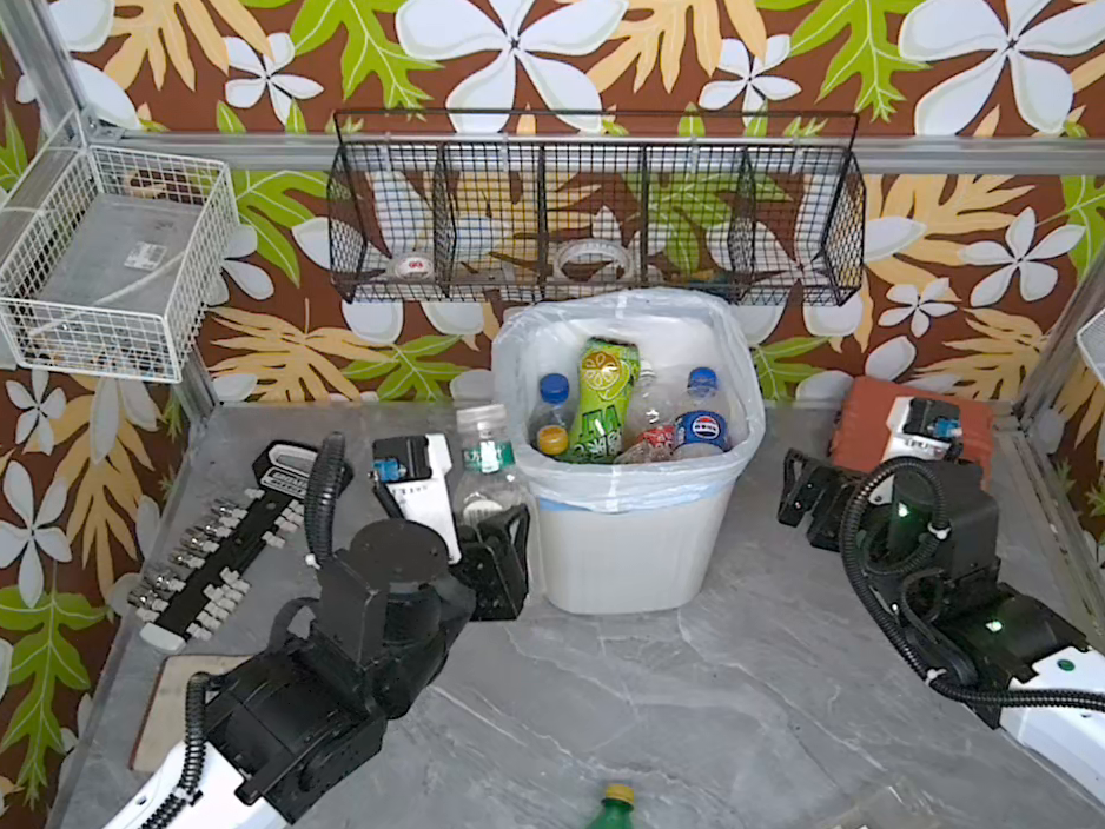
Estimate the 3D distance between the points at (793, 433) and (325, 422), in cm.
66.1
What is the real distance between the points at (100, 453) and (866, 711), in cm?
92.3
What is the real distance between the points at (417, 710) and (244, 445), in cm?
50.2
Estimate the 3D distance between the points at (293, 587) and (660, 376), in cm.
50.4
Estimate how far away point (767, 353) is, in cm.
119.5
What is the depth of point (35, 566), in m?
0.886
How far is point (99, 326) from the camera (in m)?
0.780
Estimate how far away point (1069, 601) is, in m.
1.049
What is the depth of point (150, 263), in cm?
86.7
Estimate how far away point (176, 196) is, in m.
0.954
